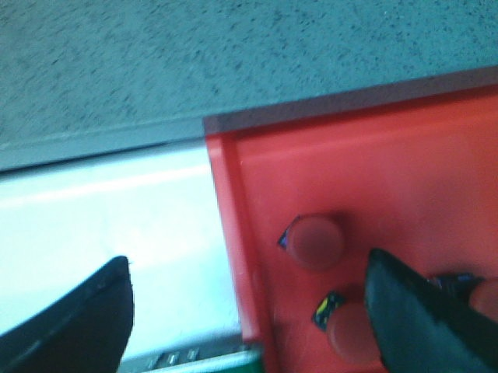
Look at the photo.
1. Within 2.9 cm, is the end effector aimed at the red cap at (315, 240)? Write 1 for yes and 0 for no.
0
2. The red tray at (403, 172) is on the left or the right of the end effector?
Right, that's it.
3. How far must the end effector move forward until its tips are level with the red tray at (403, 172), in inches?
8.3 in from the fingertips.
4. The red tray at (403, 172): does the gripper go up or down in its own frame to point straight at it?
It's down.
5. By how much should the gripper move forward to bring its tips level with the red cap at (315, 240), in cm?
Approx. 11.7 cm.
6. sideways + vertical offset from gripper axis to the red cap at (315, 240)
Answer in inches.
Move the gripper 1.6 in right and 2.1 in down.
